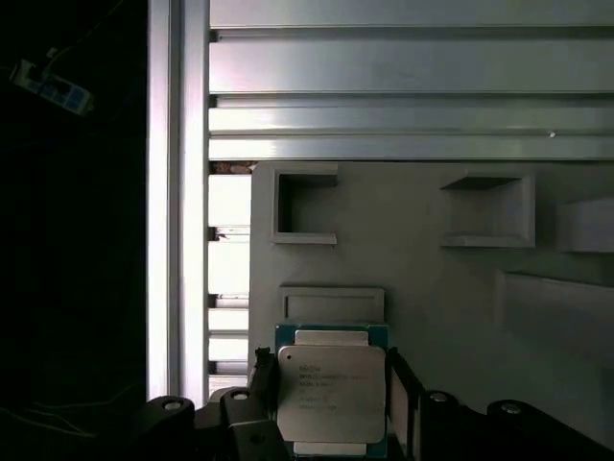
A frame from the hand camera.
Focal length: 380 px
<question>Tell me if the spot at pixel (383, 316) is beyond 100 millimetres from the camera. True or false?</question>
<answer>True.</answer>
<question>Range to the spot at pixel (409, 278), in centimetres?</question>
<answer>21.7 centimetres.</answer>
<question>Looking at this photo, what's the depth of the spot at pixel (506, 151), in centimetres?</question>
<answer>22.3 centimetres.</answer>
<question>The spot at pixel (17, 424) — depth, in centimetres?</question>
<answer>107.3 centimetres.</answer>
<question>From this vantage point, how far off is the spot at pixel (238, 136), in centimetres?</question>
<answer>22.8 centimetres.</answer>
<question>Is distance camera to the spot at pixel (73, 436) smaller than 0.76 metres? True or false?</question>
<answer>False.</answer>
